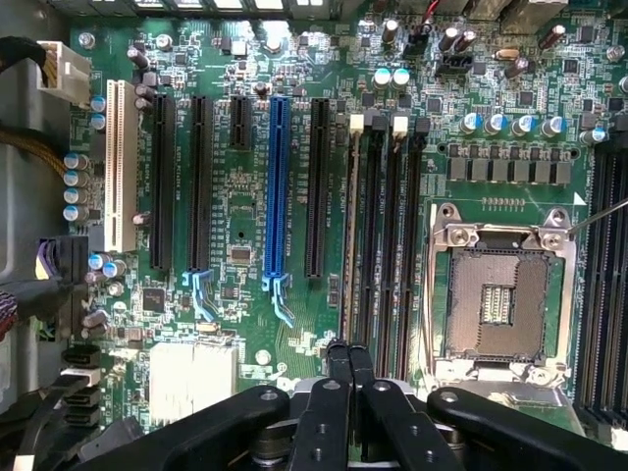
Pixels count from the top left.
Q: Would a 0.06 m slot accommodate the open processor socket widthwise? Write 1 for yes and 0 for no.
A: 0
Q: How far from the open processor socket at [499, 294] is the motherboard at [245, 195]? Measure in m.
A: approx. 0.14 m
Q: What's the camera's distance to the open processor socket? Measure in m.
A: approx. 0.20 m
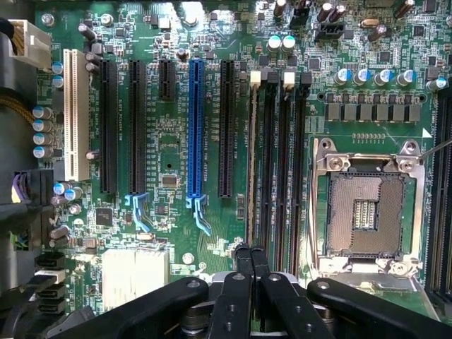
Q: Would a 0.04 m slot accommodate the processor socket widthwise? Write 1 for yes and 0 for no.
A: 0
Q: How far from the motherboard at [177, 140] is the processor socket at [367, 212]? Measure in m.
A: approx. 0.14 m
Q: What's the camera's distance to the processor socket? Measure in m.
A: approx. 0.19 m
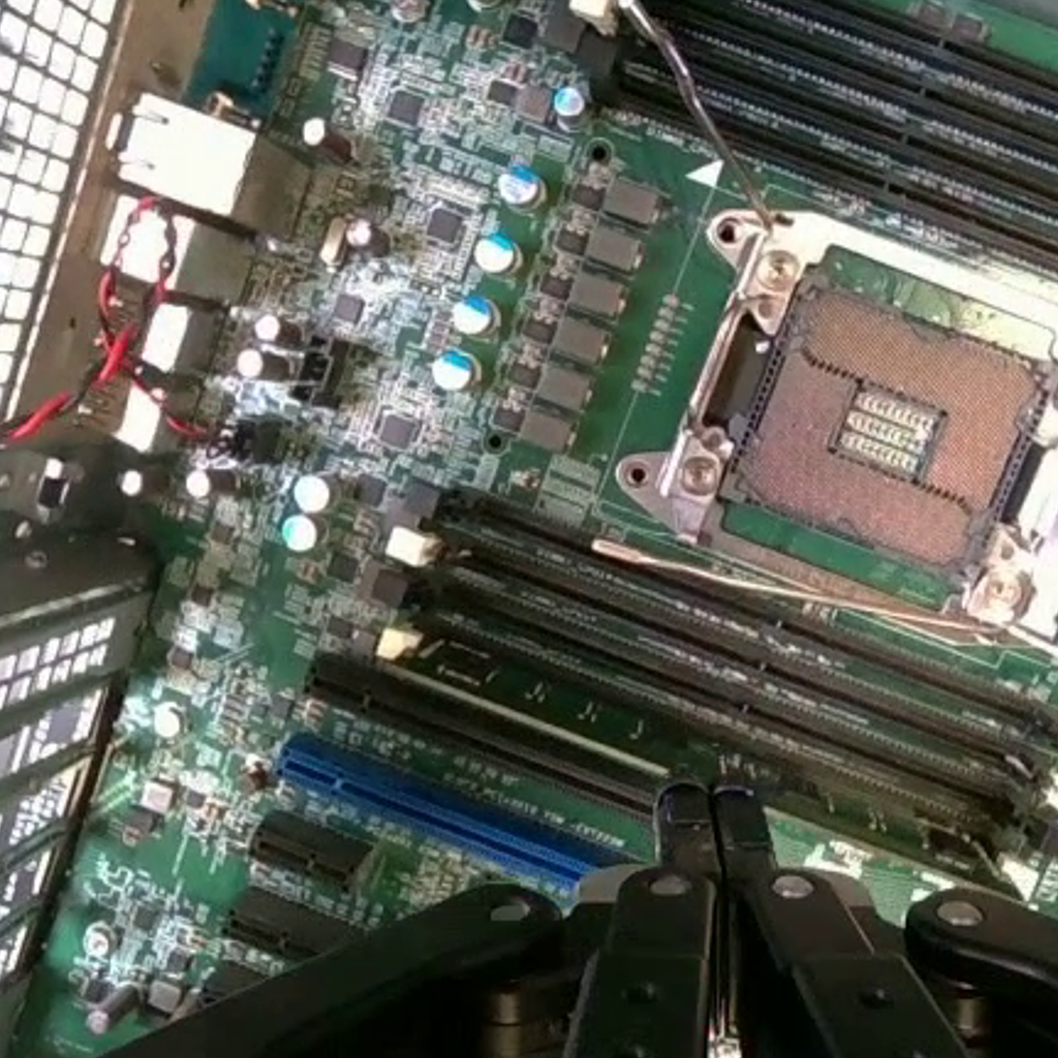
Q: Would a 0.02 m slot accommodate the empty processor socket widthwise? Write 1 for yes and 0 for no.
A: 0
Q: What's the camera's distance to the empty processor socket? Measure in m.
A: approx. 0.21 m
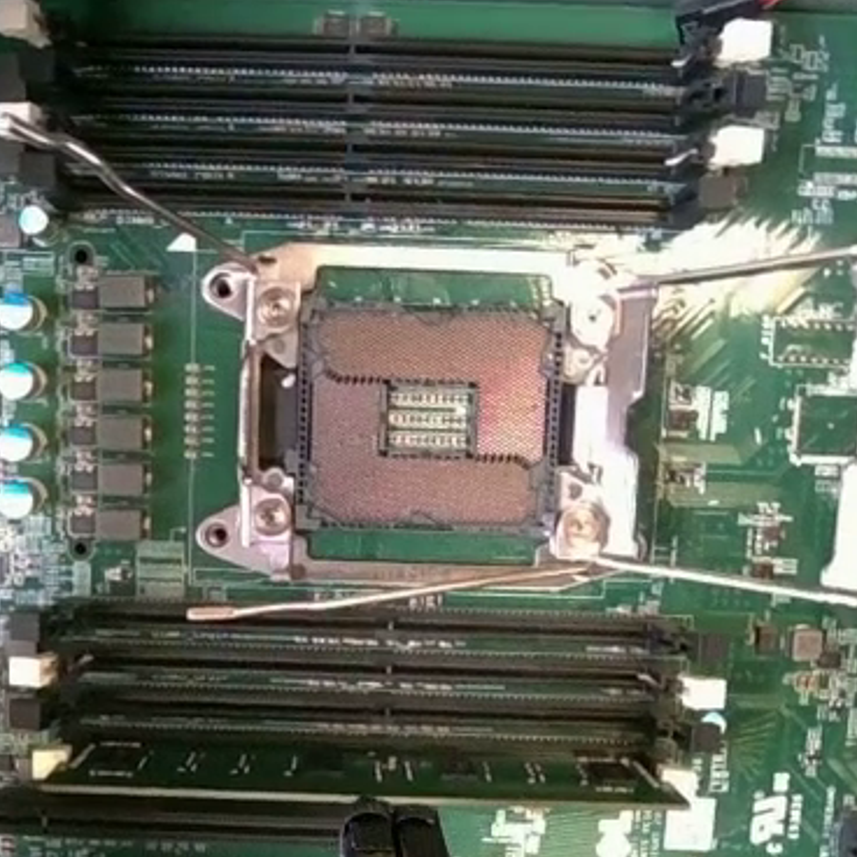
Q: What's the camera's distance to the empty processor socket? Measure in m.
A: approx. 0.21 m
